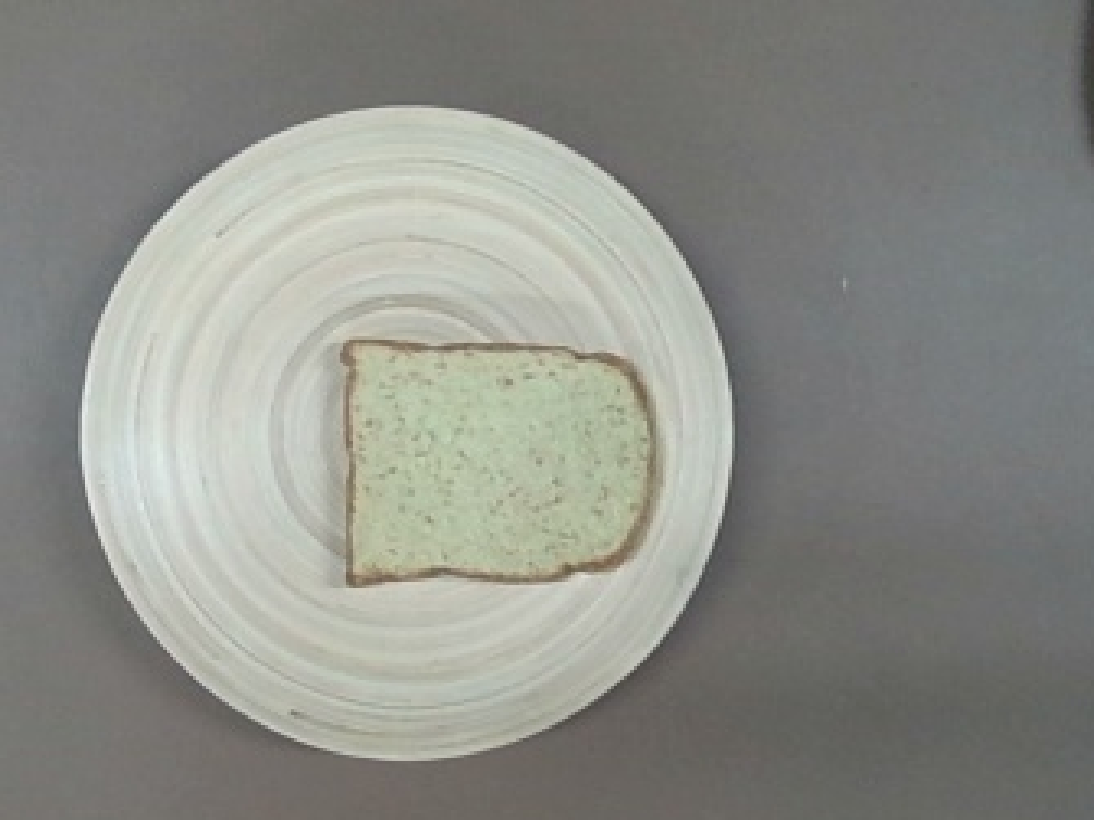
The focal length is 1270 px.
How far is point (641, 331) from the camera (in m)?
0.595
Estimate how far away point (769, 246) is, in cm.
62.4
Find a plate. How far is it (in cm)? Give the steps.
Pixel: (432, 227)
Edge pixels: (178, 203), (638, 663)
Span in the image = sqrt((638 - 178)^2 + (663 - 203)^2) = 651 px
Actual span ≈ 30.4 cm
Depth = focal length * actual span / span in the image = 1270 * 30.4 / 651 = 59.3 cm
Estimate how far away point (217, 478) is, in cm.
61.1
